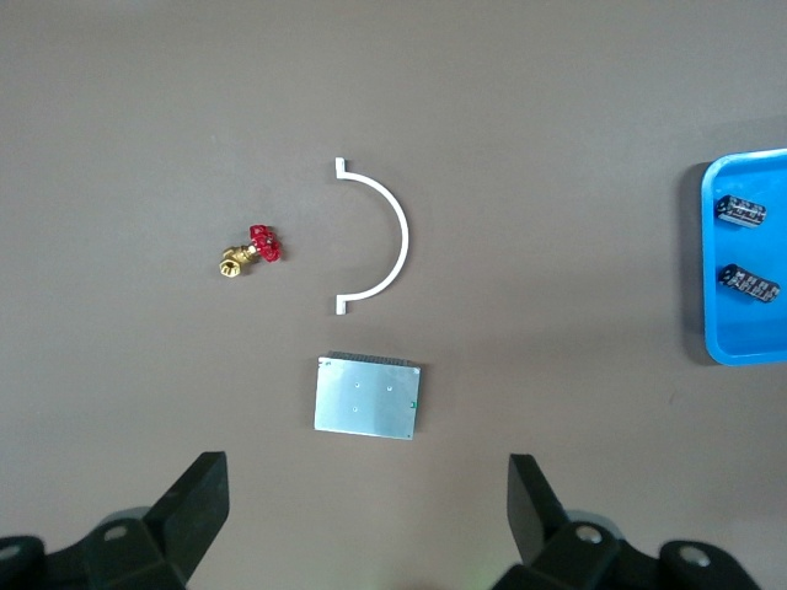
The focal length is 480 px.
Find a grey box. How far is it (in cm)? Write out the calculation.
Pixel: (367, 393)
Edges: (318, 390), (417, 400)
Size in pixels = √((417 − 318)² + (400 − 390)²) = 100 px
Physical size ≈ 12.9 cm
Depth = focal length × physical size ÷ size in pixels = 480 × 12.9 ÷ 100 = 61.9 cm
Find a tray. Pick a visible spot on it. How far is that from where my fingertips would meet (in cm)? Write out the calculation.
Where the fingertips would meet: at (367, 480), depth ≈ 16.4 cm
Tray: at (744, 326), depth ≈ 62.2 cm
Ahead = object depth − fingertip depth = 62.2 − 16.4 = 45.8 cm
Right of the fingertips ≈ 46.8 cm
Down from the fingertips ≈ -2.8 cm
Distance = √(ahead² + right² + down²) = √(45.8² + 46.8² + (-2.8)²) = 65.5 cm
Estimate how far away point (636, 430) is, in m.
0.65
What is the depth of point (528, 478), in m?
0.13
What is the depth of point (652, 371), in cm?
63.8
